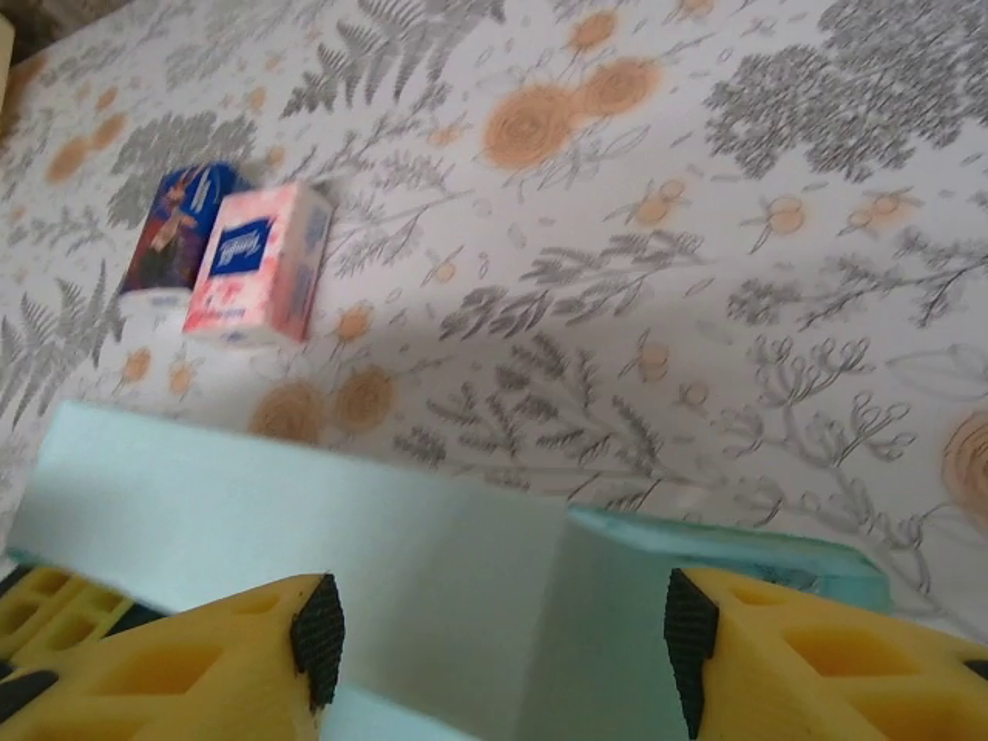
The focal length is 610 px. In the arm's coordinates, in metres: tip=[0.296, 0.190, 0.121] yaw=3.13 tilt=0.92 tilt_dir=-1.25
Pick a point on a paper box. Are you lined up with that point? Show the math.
Paper box: pixel (309, 511)
Spot straight below the gripper: (516, 601)
Gap right in the image ≈ -0.043 m
Gap up in the image ≈ 0.018 m
Image right, in the arm's axes = (cos(yaw), sin(yaw)) = (cos(3.13), sin(3.13)) = (-1.000, 0.012)
Image up, in the arm's axes = (-sin(yaw), cos(yaw)) = (-0.012, -1.000)
Move = gap right * image right + gap up * image up = -0.043 * (-1.000, 0.012) + 0.018 * (-0.012, -1.000) = (0.043, -0.019) m
Target = tip + move = (0.296, 0.190) + (0.043, -0.019) = (0.339, 0.171) m
Length of the move = sqrt(0.043^2 + (-0.019)^2) = 0.047 m
Lined up (within 0.02 m)? 0.047 >= 0.02, so no
